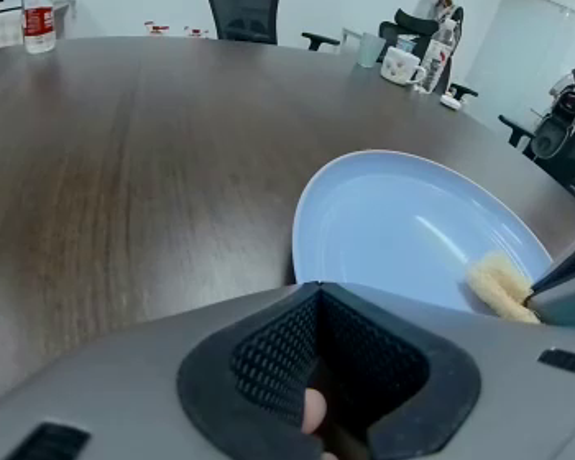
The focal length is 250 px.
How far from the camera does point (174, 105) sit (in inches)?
10.92

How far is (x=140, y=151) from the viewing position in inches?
8.43

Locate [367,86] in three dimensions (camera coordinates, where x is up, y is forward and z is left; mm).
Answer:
(343, 512, -192)

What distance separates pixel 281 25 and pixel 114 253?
2.874 meters

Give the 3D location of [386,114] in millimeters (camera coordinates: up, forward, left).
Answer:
(213, 407, -187)

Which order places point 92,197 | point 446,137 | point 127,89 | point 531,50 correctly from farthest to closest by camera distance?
point 531,50 > point 446,137 > point 127,89 > point 92,197

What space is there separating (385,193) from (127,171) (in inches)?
9.41

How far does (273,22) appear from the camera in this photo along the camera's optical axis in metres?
1.285

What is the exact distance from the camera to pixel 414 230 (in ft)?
0.696

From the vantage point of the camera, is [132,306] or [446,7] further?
[446,7]

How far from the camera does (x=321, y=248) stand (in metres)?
0.176

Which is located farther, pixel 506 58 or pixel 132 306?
pixel 506 58

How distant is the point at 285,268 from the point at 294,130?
0.192m

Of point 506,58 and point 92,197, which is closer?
point 92,197

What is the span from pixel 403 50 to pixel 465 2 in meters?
4.218

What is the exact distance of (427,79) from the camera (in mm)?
598

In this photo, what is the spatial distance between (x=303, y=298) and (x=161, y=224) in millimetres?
127

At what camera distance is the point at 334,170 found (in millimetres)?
204

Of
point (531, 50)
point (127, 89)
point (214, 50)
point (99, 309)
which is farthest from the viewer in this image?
point (531, 50)

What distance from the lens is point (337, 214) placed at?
200mm

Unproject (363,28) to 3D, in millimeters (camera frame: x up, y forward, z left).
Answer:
(2455, 2316, -924)

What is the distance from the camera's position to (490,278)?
16.1 cm

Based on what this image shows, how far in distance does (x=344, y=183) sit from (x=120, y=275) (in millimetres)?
185
